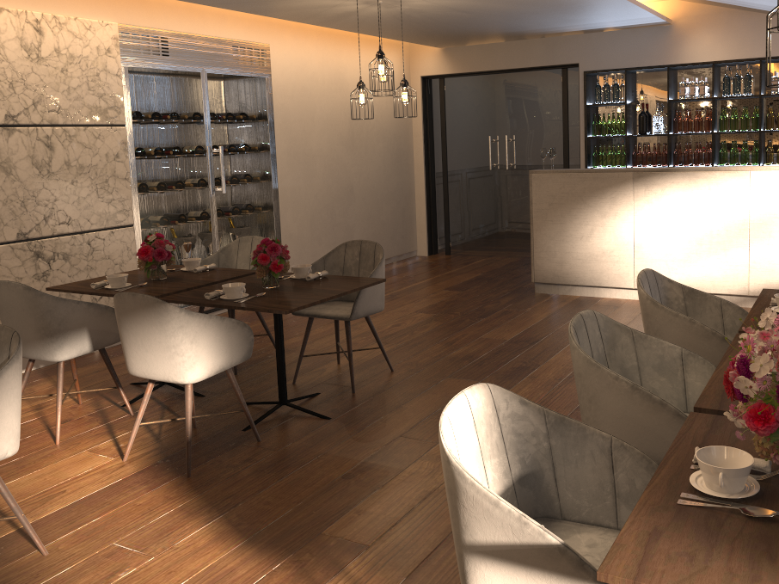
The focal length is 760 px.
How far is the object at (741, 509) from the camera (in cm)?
159.6
